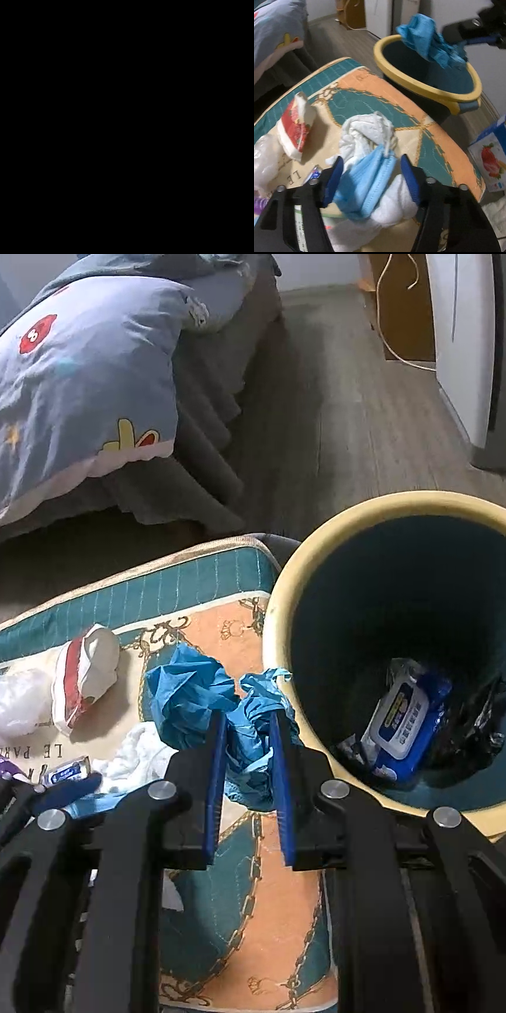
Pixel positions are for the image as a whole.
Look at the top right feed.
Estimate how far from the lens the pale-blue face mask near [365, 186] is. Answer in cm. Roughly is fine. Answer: 10 cm
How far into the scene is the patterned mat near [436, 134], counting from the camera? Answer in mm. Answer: 159 mm
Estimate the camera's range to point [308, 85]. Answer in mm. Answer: 199 mm
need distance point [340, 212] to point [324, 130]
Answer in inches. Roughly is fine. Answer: 5 in
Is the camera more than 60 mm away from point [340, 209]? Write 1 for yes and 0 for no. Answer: 1
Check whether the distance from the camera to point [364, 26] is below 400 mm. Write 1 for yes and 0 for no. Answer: 0
